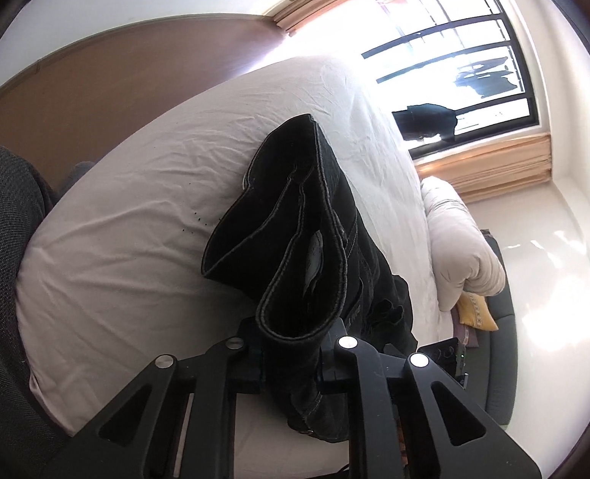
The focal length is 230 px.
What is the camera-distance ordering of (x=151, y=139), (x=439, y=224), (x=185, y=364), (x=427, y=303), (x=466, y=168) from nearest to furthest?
(x=185, y=364) → (x=151, y=139) → (x=427, y=303) → (x=439, y=224) → (x=466, y=168)

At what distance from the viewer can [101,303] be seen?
90mm

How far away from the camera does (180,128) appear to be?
0.513ft

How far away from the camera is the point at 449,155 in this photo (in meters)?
2.071

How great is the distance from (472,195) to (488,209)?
0.275 m

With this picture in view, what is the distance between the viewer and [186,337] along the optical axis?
4.84 inches

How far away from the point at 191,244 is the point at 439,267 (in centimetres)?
141.0

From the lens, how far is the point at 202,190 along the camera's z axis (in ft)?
0.503

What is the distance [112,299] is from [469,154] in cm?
286.9

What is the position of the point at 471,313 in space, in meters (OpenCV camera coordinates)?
(1.340, 0.559, 1.345)

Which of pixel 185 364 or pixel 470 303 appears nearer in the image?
pixel 185 364

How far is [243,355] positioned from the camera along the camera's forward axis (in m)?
0.077

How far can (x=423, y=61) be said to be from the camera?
5.469ft

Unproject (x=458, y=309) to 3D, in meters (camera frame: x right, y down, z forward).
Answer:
(1.226, 0.523, 1.395)

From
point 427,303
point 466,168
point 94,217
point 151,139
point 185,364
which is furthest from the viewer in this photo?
point 466,168

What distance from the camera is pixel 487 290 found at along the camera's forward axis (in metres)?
1.157

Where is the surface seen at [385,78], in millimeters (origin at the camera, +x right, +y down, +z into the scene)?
(973, -1722, 1953)

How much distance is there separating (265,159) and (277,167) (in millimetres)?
12

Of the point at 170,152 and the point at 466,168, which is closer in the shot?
the point at 170,152

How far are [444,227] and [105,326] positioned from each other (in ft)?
5.196

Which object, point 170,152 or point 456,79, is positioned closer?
point 170,152

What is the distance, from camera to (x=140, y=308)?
0.108 meters

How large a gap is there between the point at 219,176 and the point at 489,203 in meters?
3.191
